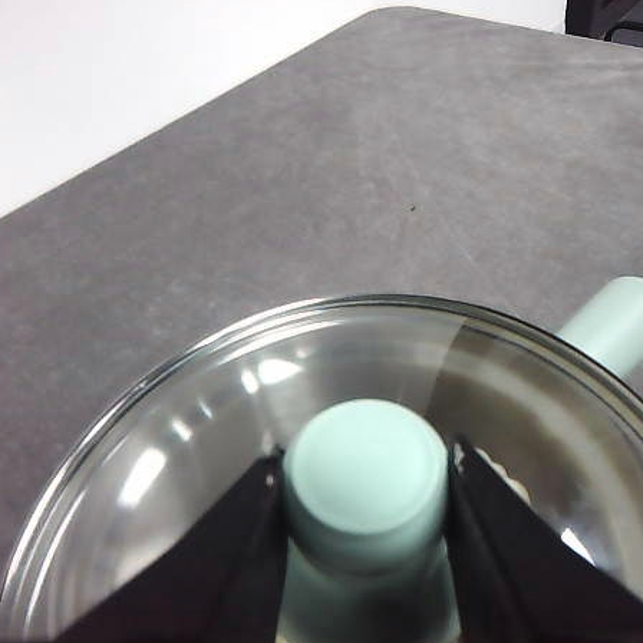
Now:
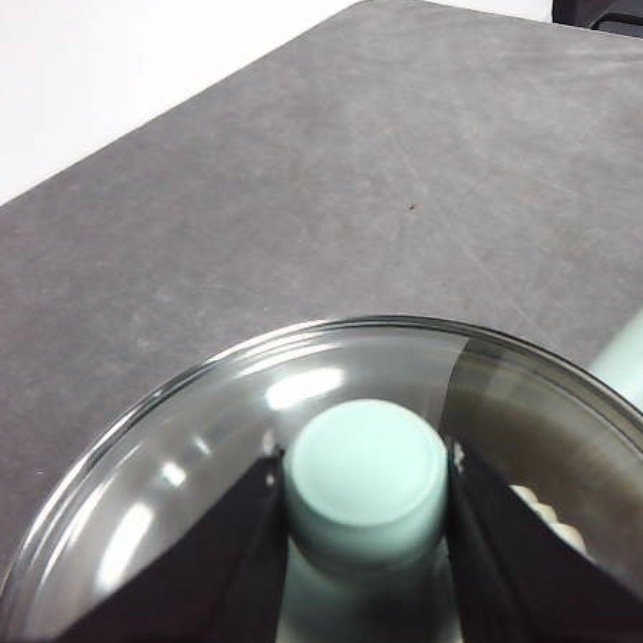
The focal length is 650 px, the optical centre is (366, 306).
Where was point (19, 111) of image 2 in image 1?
[46, 114]
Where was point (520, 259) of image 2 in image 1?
[512, 258]
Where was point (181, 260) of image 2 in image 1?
[194, 255]
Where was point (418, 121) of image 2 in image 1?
[422, 127]
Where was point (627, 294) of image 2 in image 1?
hidden
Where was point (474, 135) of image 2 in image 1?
[475, 141]
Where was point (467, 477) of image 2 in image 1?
on the gripper
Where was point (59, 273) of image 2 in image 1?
[81, 266]
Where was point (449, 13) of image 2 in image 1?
[458, 23]
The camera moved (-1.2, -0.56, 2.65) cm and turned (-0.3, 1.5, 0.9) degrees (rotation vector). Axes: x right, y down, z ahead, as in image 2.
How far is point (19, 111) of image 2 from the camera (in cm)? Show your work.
Same point in image 1: (46, 114)
Lens distortion: small
Without the rotation = (46, 114) rotated by (0.3, -1.5, -0.9) degrees = (21, 113)
Shift in x = 21 - 19 = 2 px, too small to triangulate
Depth by eye: about 51.1 cm
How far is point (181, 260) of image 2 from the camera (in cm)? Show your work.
Same point in image 1: (194, 255)
Lens distortion: small
Without the rotation = (194, 255) rotated by (0.3, -1.5, -0.9) degrees = (175, 254)
Shift in x = 175 - 181 = -6 px, too small to triangulate
Depth by eye: about 45.8 cm
